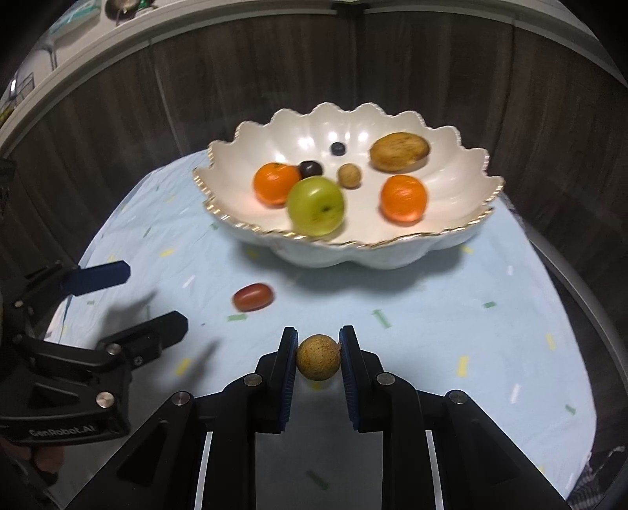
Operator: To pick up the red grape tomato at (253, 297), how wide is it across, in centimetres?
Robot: 1.9 centimetres
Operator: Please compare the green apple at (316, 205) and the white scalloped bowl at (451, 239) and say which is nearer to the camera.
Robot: the white scalloped bowl
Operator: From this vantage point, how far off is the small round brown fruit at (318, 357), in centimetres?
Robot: 10.1 centimetres
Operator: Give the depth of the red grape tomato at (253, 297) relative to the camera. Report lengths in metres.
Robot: 0.166 metres
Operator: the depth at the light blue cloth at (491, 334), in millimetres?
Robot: 139 millimetres
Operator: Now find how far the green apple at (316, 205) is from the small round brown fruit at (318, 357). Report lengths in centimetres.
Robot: 11.4 centimetres
